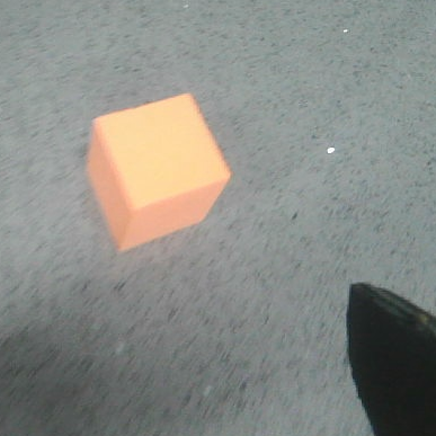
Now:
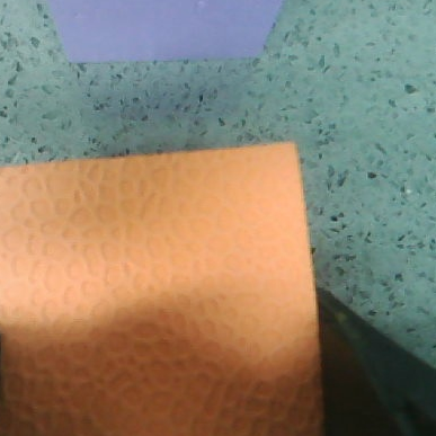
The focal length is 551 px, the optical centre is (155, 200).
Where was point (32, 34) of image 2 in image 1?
out of view
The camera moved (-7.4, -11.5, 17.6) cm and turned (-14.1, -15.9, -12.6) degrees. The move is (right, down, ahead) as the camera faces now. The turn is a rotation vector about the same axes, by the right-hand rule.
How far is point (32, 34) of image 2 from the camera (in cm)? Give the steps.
Same point in image 1: out of view, so can't triangulate
Depth by eye ≈ 17.3 cm
